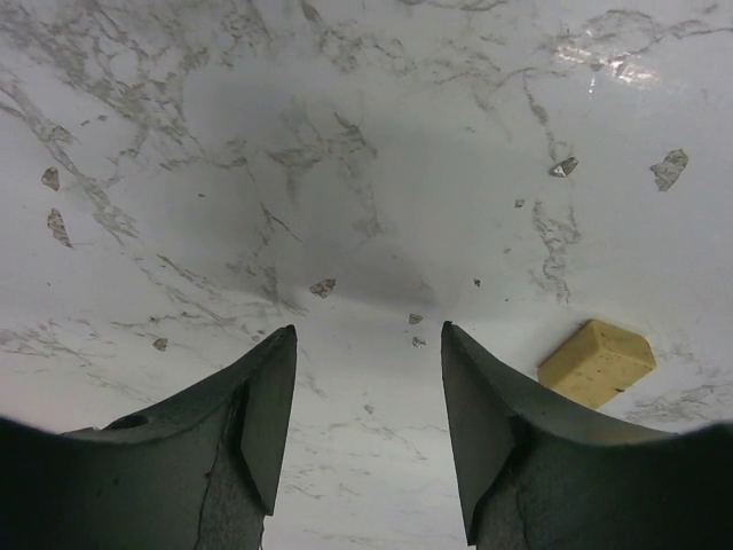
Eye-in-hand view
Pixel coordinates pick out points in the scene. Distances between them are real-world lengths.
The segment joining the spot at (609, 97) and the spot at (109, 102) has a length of 12 centimeters.
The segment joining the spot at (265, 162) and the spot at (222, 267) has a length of 5 centimeters.
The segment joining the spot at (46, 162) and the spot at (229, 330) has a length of 8 centimeters.
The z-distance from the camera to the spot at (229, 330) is 18 centimeters.
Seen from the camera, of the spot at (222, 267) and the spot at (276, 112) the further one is the spot at (222, 267).
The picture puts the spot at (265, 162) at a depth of 12 centimeters.
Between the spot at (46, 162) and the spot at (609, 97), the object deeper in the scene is the spot at (46, 162).
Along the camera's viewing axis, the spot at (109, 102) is 12 centimeters out.
